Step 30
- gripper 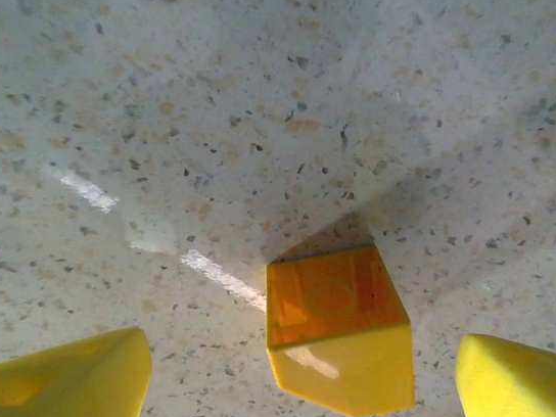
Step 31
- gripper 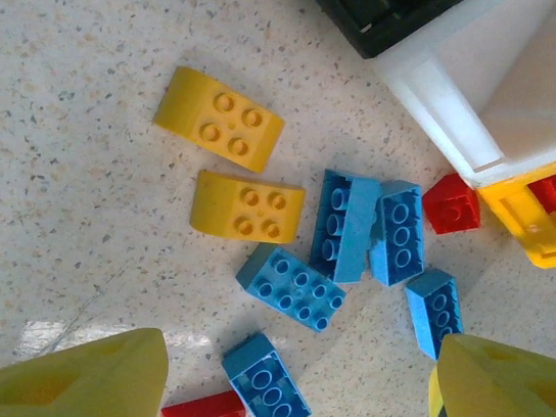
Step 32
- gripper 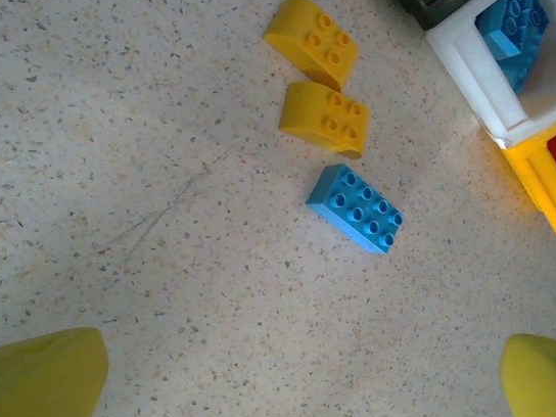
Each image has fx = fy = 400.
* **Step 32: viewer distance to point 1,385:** 6.7 cm
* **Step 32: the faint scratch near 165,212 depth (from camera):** 21.7 cm
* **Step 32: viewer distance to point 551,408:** 7.3 cm
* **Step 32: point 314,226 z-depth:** 26.3 cm
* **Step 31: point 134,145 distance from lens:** 20.0 cm
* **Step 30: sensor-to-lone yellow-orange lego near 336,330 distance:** 8.6 cm
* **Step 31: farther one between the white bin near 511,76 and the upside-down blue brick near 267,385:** The white bin
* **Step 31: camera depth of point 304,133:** 23.5 cm
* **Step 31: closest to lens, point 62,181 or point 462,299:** Point 62,181
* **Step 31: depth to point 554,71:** 26.7 cm
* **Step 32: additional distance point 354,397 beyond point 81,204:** 7.8 cm
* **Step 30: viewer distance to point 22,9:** 8.2 cm
